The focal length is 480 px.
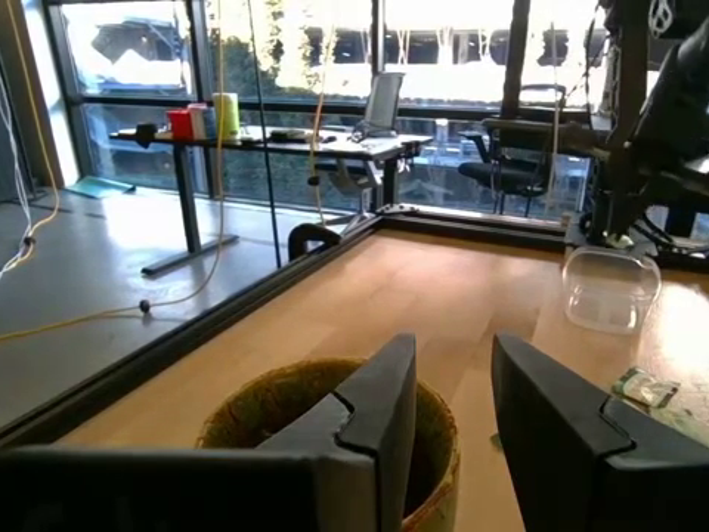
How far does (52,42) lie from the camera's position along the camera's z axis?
11.644 feet

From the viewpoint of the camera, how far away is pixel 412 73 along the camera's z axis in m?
2.471

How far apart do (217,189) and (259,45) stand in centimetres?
100.0

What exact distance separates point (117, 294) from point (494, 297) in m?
2.140

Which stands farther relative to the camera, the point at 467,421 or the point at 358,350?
the point at 358,350

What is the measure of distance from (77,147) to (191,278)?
2135 millimetres

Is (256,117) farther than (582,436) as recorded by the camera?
Yes

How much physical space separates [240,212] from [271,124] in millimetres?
682

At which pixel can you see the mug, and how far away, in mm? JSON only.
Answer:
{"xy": [433, 461], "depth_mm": 191}

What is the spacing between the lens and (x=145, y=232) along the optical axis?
10.122 ft

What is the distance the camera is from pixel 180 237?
9.788ft

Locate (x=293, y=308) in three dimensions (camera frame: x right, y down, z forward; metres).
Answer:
(-0.065, 0.046, 0.524)

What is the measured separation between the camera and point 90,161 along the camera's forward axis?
153.21 inches

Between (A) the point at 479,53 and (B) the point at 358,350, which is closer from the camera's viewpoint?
(B) the point at 358,350

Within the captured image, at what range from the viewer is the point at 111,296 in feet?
7.492

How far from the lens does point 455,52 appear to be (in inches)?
92.42

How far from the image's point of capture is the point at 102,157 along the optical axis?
382.7 centimetres

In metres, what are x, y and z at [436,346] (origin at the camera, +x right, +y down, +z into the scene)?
(0.078, 0.076, 0.447)
